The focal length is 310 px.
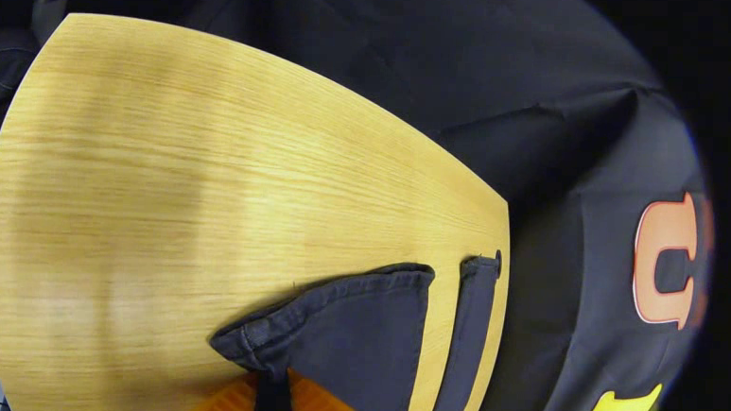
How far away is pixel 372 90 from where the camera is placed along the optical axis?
2.365 feet

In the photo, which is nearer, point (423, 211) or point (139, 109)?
point (139, 109)

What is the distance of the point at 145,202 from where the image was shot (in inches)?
3.84

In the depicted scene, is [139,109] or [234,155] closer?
[139,109]

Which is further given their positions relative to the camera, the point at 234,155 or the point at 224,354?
the point at 234,155

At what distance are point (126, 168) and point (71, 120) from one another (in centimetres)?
3.7

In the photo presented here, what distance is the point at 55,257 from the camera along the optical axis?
63mm

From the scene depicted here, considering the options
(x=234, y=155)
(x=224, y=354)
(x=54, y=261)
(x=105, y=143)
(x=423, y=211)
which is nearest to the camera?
(x=54, y=261)

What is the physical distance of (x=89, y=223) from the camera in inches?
3.04

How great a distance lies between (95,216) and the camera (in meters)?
0.080

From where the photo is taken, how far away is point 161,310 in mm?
93

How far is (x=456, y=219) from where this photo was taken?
350 mm

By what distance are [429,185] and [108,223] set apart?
272 millimetres

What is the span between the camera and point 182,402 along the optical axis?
88mm

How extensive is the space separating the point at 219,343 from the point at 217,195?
0.077 meters

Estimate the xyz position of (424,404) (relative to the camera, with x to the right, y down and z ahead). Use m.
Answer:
(0.087, 0.244, 0.272)

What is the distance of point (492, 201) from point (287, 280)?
18.45 inches

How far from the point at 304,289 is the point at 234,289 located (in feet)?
0.138

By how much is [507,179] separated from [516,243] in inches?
6.68

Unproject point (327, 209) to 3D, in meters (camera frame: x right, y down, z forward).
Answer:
(-0.022, 0.003, 0.180)

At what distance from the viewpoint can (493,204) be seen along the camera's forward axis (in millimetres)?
528

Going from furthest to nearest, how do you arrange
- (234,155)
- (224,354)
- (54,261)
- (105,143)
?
(234,155) → (224,354) → (105,143) → (54,261)

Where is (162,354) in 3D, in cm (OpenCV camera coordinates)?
(-8.0, 6.9, 8.8)
